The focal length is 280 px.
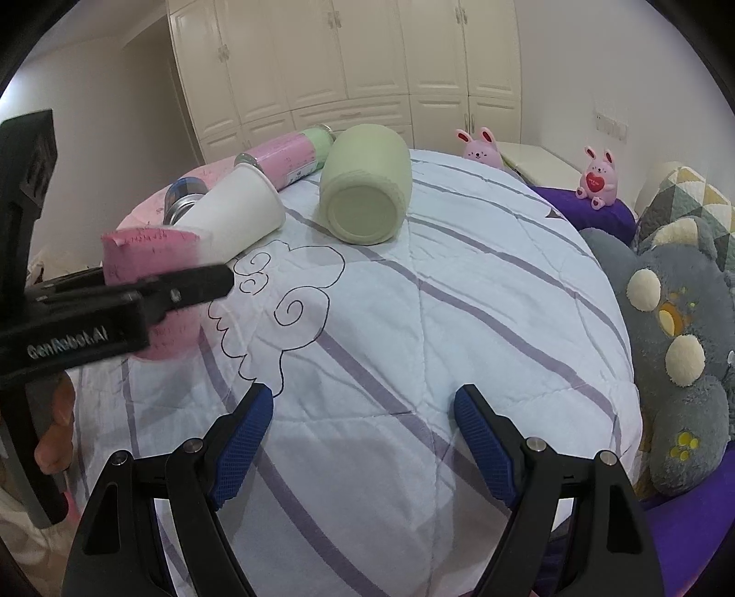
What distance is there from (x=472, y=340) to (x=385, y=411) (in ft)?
0.181

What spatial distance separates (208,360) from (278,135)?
6.598 ft

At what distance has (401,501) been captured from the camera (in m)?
0.087

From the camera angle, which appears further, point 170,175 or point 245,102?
point 170,175

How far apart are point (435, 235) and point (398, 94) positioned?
1810mm

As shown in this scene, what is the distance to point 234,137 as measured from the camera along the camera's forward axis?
5.296 feet

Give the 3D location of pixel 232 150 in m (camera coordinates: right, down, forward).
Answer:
(-0.964, -1.220, 1.686)

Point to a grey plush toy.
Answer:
(675, 331)

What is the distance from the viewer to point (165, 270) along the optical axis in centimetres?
11.3

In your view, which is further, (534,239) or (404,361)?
(534,239)

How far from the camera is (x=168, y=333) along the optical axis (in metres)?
0.125

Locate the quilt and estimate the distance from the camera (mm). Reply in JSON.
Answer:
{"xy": [414, 322], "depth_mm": 146}

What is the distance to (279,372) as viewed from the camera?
0.446 feet

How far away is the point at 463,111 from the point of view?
4.670 ft

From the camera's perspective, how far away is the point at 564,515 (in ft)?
0.234

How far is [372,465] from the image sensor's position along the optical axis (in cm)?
9.8

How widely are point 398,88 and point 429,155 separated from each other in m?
1.592

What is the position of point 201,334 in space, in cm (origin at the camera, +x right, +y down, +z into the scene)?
(-10.3, 1.2, 16.2)

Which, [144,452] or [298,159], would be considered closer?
[144,452]
